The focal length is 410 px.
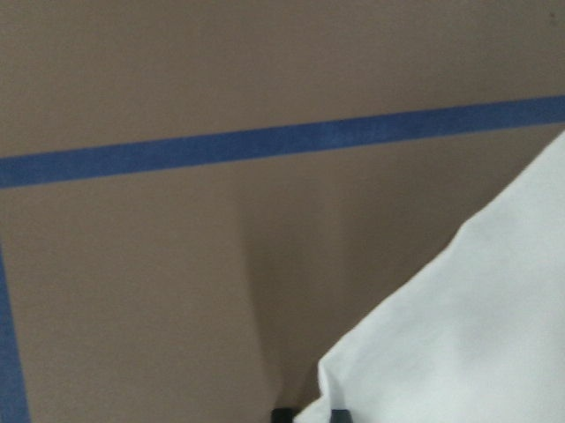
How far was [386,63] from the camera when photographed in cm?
15.6

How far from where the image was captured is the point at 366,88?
15.6 cm

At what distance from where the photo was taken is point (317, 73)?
0.502 ft

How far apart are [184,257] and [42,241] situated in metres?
0.050

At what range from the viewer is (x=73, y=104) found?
14.4 cm

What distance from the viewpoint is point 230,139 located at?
0.151 metres

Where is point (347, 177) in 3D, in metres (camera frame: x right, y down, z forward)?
(0.025, -0.014, 0.158)

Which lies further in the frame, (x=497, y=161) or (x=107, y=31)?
(x=497, y=161)

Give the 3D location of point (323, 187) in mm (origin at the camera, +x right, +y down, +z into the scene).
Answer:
(16, -10, 157)

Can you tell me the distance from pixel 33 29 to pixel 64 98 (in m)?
0.025

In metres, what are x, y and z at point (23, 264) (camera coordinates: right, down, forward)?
(-0.093, 0.018, 0.147)

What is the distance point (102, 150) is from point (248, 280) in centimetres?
7.1

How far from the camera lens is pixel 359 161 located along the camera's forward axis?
0.158m

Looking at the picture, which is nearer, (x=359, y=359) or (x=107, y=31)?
(x=107, y=31)

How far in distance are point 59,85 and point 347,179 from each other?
0.108 meters

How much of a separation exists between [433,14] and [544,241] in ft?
0.334

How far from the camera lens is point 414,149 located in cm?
16.0

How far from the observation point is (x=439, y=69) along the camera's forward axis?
0.159 meters

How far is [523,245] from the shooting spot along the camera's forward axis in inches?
6.63

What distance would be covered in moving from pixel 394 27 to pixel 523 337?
137 mm
